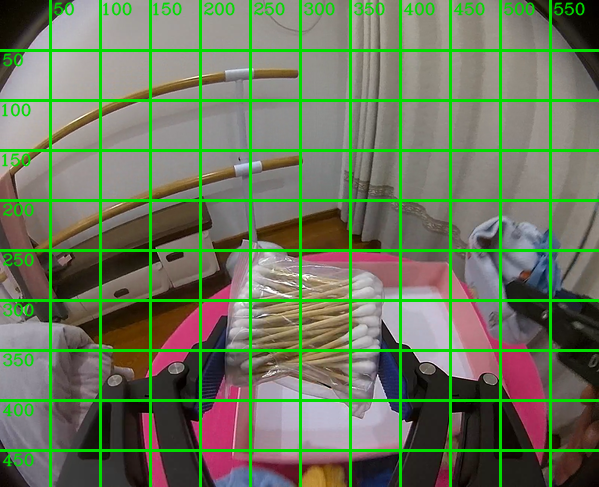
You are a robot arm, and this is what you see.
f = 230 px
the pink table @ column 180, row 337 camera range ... 28.9 cm
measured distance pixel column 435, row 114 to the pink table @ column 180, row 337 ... 128.1 cm
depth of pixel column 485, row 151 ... 69.4 cm
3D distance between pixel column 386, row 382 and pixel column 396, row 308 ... 24.4 cm
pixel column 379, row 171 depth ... 123.2 cm
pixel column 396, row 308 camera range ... 30.6 cm
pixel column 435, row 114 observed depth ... 84.1 cm
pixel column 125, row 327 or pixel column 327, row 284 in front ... pixel column 327, row 284
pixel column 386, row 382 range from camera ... 8.2 cm
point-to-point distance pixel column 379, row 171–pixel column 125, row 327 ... 170.2 cm
